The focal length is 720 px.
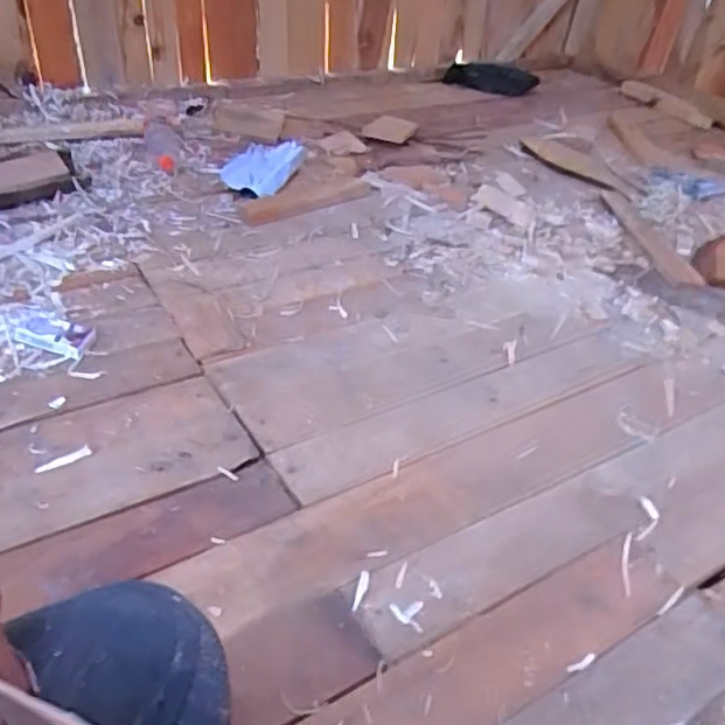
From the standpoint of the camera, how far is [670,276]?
1.305 meters

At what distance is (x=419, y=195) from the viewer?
4.728 feet

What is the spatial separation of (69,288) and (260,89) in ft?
2.986

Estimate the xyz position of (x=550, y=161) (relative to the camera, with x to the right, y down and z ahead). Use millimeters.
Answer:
(438, -473, 1708)

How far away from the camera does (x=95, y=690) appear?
1.278 ft

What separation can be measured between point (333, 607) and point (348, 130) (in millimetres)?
1212

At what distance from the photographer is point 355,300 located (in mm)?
1152

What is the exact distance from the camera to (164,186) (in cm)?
135.0

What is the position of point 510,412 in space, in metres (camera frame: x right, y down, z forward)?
(0.198, 0.067, 0.982)

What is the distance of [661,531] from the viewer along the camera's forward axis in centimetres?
86.2

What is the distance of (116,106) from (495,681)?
1.387 meters

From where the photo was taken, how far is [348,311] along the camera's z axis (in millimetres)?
1123

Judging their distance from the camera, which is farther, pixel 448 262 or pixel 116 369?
pixel 448 262

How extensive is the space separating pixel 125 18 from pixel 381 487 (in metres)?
1.280

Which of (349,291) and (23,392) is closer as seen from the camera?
(23,392)

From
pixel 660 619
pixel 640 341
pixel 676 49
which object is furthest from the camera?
pixel 676 49

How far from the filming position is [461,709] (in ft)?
2.165

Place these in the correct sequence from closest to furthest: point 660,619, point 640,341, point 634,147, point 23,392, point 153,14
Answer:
point 660,619 → point 23,392 → point 640,341 → point 153,14 → point 634,147

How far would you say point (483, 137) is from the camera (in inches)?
67.21

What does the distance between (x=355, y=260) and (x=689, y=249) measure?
652 millimetres

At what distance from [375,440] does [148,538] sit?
29.5 centimetres

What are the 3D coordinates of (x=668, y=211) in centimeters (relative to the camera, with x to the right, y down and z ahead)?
(62.1, -30.9, 150.1)

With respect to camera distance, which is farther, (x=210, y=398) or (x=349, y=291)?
(x=349, y=291)
